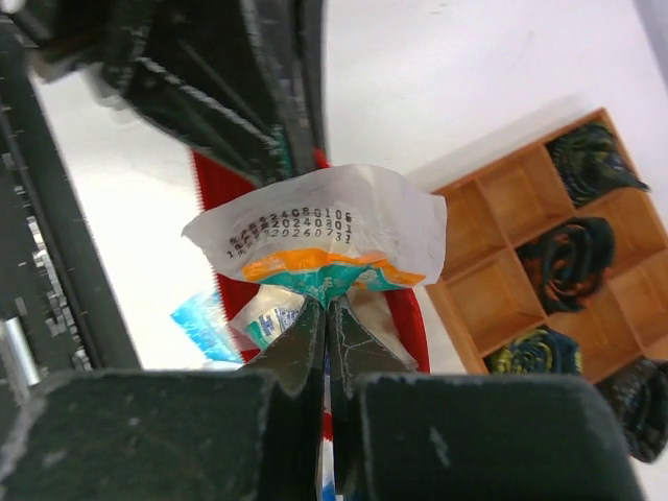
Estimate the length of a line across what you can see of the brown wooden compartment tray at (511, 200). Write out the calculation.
Actual size ≈ 26.3 cm
Edge pixels: (445, 325), (660, 220)
Size in pixels = sqrt((660 - 445)^2 + (325 - 220)^2) = 239 px
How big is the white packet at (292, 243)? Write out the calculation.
Actual size ≈ 7.9 cm
Edge pixels: (210, 261), (446, 212)
Size in pixels = sqrt((446 - 210)^2 + (261 - 212)^2) = 241 px
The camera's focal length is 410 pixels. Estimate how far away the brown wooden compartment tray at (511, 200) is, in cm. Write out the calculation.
Depth = focal length * actual size / size in pixels = 410 * 26.3 / 239 = 45.1 cm
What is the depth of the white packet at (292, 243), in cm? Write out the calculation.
Depth = focal length * actual size / size in pixels = 410 * 7.9 / 241 = 13.4 cm
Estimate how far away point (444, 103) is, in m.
0.469
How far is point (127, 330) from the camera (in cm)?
42.0
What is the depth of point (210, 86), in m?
0.128
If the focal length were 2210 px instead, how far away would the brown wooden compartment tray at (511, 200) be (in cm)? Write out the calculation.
Depth = focal length * actual size / size in pixels = 2210 * 26.3 / 239 = 243.2 cm
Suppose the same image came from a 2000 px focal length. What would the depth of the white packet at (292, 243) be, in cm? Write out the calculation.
Depth = focal length * actual size / size in pixels = 2000 * 7.9 / 241 = 65.6 cm
